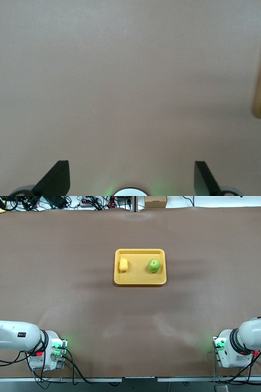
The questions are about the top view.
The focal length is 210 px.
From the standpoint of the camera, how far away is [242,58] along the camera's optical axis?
1.914ft

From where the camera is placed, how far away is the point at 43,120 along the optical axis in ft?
2.334

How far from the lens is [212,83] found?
61.2 centimetres

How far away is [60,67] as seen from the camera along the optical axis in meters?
0.660

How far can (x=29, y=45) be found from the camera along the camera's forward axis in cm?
65.4

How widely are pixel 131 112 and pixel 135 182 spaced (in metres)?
0.250

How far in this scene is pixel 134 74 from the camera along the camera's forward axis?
2.084 ft

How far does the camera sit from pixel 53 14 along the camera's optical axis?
621 millimetres

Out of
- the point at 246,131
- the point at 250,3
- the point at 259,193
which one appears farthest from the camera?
the point at 259,193

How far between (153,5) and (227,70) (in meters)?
0.284

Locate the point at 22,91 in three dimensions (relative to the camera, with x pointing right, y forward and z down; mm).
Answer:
(-341, 695, -20)

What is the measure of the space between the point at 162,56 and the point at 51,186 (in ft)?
1.748

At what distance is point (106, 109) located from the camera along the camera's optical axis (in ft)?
2.212

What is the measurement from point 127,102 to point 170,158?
9.19 inches

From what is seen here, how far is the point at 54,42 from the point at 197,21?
418 mm

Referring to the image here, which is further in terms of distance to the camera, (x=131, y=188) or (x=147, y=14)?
(x=131, y=188)

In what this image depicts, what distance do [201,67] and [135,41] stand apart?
8.16 inches

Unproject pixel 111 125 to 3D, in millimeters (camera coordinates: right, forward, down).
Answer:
(-60, 686, 86)

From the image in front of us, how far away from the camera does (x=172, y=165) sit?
0.695 m

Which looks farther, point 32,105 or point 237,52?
point 32,105

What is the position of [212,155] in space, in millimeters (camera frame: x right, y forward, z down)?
(263, 668, 186)

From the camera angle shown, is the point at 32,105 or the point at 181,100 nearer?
the point at 181,100

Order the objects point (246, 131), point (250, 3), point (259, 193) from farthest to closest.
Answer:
point (259, 193)
point (246, 131)
point (250, 3)
